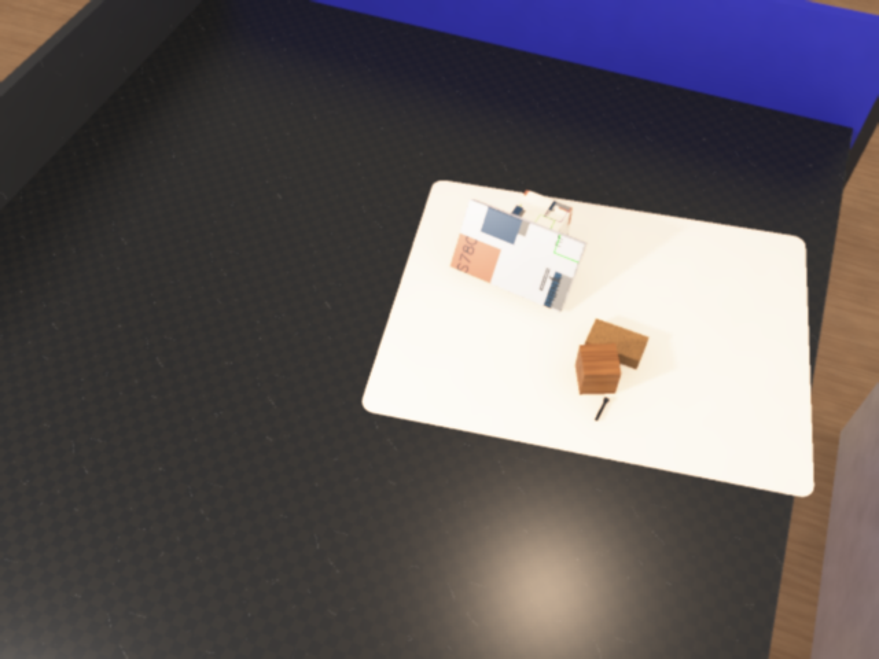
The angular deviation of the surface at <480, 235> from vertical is 35°.
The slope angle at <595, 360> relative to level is 0°.
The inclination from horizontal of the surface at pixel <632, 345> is 0°.
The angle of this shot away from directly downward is 36°.
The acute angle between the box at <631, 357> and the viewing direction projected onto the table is 65°.
